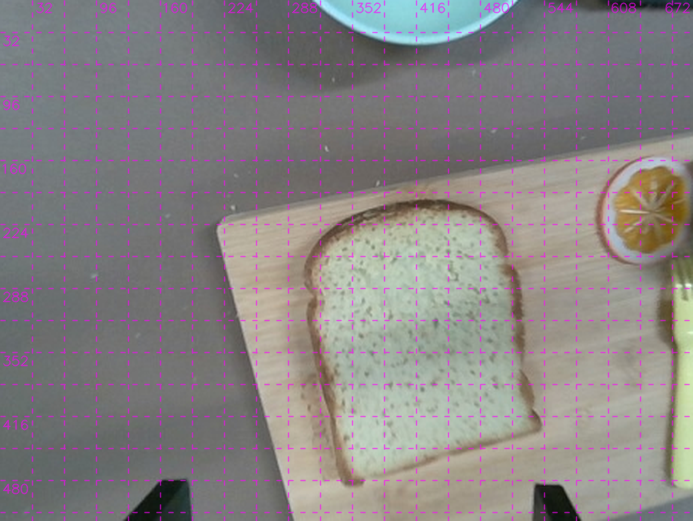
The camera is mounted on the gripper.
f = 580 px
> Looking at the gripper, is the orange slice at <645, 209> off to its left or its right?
Right!
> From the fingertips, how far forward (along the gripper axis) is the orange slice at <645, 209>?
15.5 centimeters from the fingertips.
